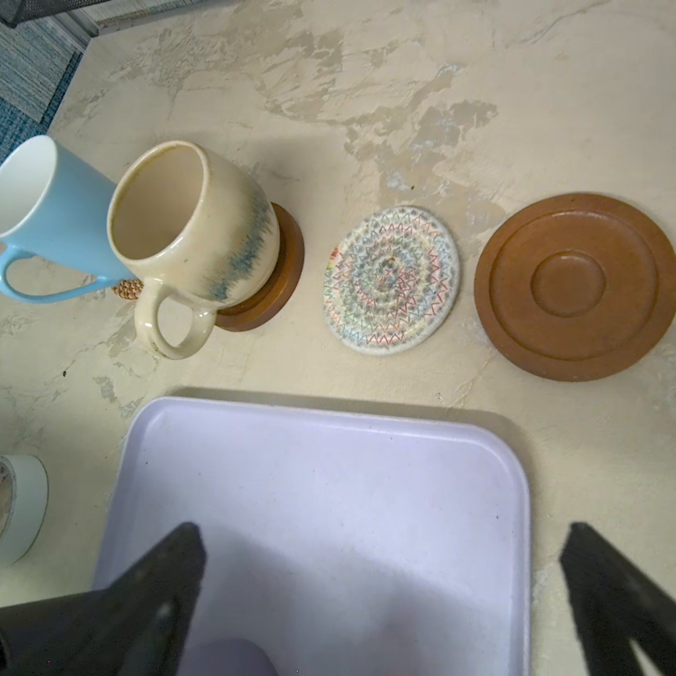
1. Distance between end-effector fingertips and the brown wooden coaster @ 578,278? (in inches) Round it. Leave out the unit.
8
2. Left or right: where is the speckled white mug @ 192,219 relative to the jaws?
left
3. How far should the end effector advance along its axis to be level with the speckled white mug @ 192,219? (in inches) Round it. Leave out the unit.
7
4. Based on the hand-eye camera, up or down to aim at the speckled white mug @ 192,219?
up
